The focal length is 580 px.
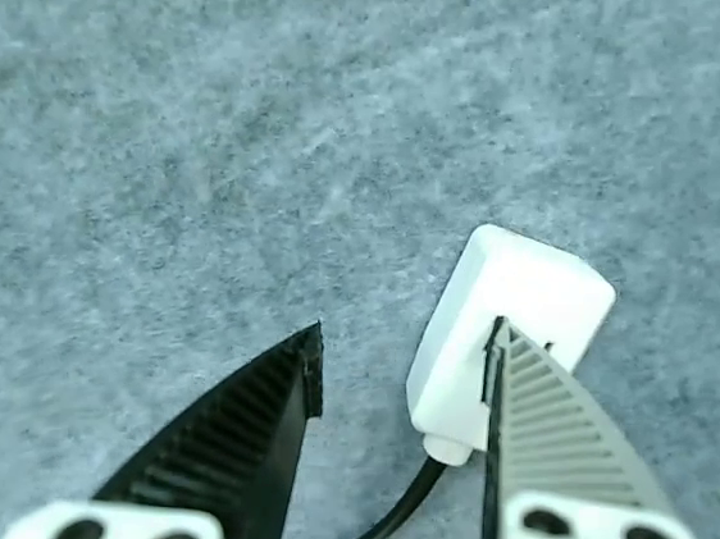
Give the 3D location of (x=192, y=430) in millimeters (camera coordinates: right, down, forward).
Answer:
(-27, 26, 95)

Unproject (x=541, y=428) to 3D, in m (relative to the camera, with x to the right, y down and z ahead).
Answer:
(0.030, 0.026, 0.095)

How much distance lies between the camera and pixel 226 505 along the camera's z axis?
0.084 m

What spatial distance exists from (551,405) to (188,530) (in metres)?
0.061

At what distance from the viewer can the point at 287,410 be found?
107 mm

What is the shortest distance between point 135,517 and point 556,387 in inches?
2.80

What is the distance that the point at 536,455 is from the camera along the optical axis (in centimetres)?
9.0

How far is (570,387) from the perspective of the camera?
0.104m

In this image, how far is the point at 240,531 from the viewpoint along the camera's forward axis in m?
0.081

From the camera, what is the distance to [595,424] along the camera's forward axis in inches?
3.72

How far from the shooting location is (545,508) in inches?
2.98

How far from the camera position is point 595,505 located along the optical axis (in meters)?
0.076

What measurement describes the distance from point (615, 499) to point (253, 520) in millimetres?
52

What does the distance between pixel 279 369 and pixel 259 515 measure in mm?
30

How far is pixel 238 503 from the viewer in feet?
0.277

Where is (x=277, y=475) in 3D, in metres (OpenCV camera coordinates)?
(-0.014, 0.036, 0.101)

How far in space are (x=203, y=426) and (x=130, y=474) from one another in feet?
0.045
